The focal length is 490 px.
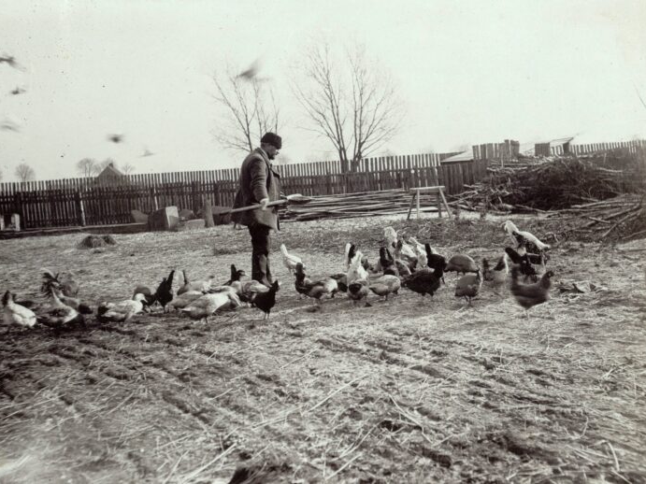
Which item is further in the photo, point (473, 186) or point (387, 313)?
point (473, 186)

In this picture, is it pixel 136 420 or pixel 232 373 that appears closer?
pixel 136 420

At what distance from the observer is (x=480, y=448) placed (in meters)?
2.38

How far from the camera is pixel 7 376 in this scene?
3.83 meters

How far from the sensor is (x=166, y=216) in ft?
56.6

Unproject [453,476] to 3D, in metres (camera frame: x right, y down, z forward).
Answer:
(0.58, 1.03, 2.17)

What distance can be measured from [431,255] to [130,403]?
3.89m

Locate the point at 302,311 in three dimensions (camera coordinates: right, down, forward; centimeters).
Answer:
(-23, 78, 556)

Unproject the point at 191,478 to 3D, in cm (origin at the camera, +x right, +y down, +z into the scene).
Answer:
(-61, 110, 229)

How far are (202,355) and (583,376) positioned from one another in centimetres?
282

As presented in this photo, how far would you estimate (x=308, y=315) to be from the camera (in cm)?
537

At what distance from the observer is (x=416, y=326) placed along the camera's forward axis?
460 cm

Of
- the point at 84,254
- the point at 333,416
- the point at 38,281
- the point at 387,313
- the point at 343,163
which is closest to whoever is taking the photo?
the point at 333,416

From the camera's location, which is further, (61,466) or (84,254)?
(84,254)

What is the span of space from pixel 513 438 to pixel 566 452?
0.77 feet

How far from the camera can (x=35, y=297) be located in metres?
7.22

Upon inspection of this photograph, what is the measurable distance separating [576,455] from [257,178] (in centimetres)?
488

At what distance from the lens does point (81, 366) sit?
398 centimetres

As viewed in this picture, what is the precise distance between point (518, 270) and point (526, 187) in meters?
11.7

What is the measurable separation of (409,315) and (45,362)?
3345 mm

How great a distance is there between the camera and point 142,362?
4007 millimetres

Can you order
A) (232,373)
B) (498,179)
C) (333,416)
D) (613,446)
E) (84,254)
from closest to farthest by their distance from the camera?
(613,446) < (333,416) < (232,373) < (84,254) < (498,179)

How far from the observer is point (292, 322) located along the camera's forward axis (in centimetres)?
506
